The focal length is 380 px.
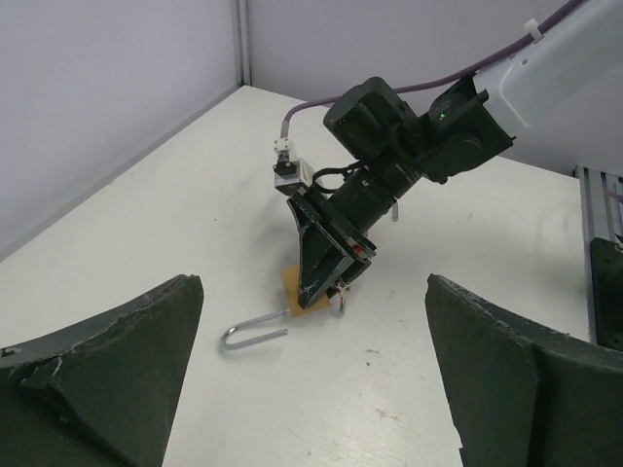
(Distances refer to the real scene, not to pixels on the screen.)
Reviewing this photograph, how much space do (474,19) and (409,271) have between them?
45.7 cm

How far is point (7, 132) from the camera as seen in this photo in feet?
1.543

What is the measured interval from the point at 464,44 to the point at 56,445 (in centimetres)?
77.6

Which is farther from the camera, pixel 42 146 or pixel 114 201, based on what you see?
pixel 114 201

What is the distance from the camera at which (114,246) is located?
0.511m

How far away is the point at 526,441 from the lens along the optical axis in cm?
7.8

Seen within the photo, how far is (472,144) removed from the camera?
341 millimetres

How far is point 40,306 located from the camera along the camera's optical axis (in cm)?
44.2

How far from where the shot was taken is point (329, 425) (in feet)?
1.219

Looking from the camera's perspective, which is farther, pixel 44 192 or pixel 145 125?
pixel 145 125

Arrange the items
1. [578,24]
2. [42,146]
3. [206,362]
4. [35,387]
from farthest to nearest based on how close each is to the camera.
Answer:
[42,146]
[206,362]
[578,24]
[35,387]

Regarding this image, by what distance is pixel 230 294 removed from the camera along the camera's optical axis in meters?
0.471

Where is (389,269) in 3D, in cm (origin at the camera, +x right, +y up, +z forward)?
(10.5, -4.4, 51.3)

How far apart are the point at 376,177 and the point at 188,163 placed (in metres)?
0.386

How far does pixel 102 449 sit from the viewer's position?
0.268 feet

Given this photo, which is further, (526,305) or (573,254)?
(573,254)

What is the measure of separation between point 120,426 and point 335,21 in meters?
0.799

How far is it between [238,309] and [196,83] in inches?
20.39

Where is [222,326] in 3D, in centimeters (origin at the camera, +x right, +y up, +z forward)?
(-10.3, -10.3, 43.9)

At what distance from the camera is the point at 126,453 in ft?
0.299

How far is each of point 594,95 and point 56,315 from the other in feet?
2.835

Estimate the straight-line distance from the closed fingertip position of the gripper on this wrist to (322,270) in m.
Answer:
0.255

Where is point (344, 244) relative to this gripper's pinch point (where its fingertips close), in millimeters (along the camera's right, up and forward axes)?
(32, 11, 236)

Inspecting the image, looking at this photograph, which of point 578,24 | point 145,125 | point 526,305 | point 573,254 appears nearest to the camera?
point 578,24

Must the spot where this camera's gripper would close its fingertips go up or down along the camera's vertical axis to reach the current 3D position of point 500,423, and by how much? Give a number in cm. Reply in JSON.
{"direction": "down", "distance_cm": 2.6}

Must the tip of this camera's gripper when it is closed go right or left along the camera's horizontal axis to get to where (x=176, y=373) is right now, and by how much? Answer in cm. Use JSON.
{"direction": "left", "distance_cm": 4.4}

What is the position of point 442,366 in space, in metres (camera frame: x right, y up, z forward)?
(0.044, -0.044, 0.129)
